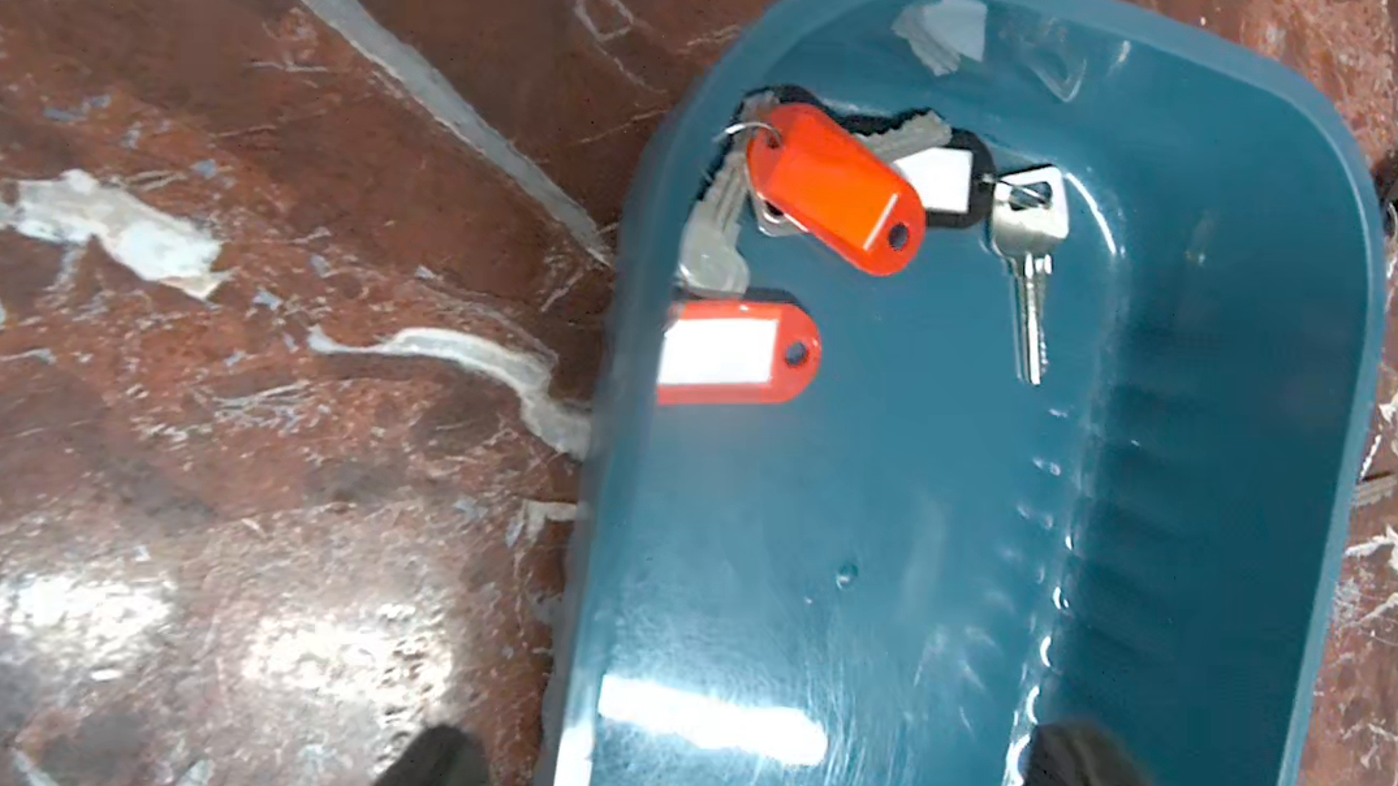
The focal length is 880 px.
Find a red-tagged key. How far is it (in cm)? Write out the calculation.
Position in the image: (825, 178)
Endpoints: (761, 129), (916, 253)
Apparent size = √((916 - 761)² + (253 - 129)²) = 198 px
True size ≈ 4.7 cm
Depth = focal length · true size / apparent size = 880 · 4.7 / 198 = 20.9 cm
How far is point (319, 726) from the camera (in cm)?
17.7
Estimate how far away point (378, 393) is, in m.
0.174
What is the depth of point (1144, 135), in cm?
20.1
